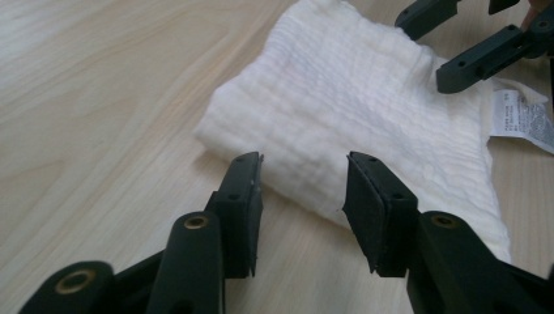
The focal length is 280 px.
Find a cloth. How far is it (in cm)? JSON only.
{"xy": [333, 94], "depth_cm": 13.6}
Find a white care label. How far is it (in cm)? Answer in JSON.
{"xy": [521, 121], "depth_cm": 18.6}
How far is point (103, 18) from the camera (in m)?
0.154
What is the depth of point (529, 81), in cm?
23.5
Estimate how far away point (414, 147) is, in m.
0.144
